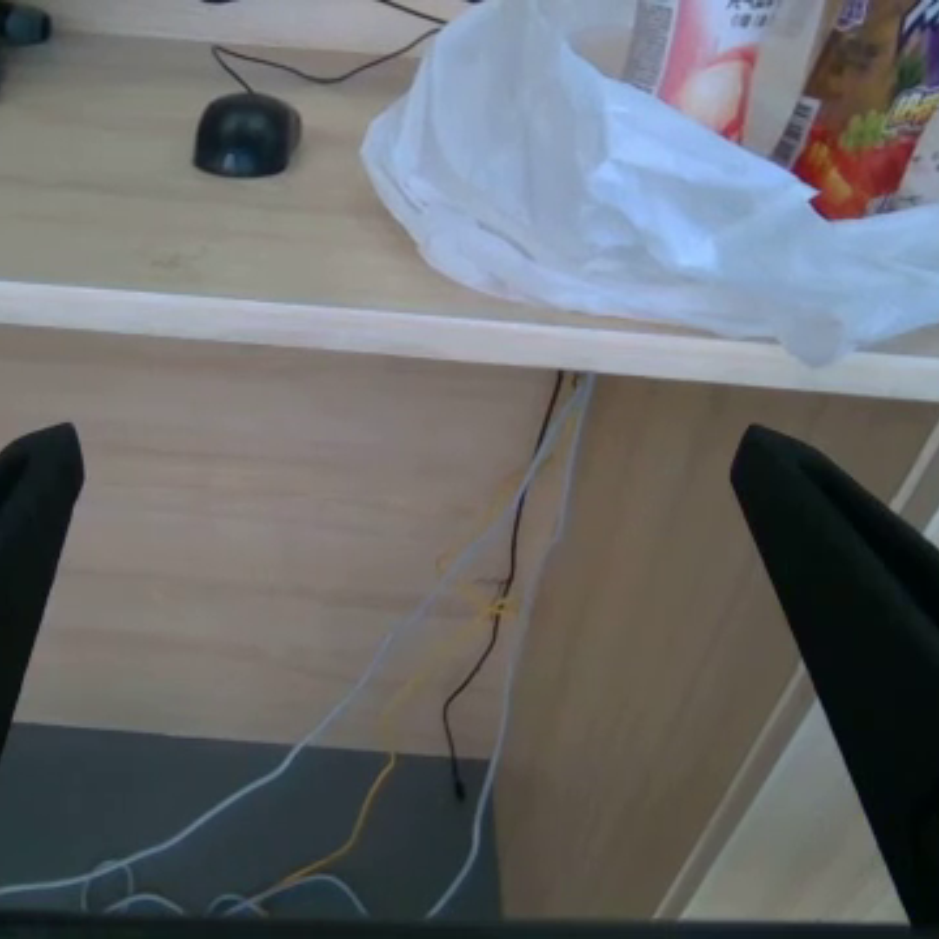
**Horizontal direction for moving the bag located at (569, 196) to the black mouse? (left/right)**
left

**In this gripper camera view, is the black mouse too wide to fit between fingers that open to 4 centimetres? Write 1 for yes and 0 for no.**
1

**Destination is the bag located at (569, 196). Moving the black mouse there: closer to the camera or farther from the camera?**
closer

